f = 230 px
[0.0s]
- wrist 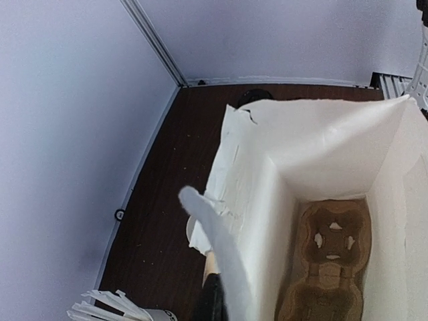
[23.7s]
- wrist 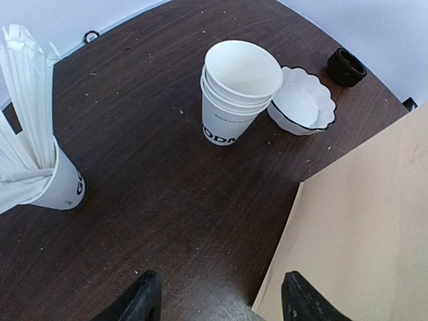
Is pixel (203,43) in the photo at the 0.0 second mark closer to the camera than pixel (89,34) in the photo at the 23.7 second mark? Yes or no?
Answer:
no
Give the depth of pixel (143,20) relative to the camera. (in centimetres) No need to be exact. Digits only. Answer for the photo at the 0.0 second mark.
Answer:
61
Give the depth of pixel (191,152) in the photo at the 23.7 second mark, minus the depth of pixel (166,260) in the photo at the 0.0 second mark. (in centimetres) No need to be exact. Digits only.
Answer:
-18
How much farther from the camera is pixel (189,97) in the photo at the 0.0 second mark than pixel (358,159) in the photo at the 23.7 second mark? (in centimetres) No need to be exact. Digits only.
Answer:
55
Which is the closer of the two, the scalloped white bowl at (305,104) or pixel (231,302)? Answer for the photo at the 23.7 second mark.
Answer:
pixel (231,302)
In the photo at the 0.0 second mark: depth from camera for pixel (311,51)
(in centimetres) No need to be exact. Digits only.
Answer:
58
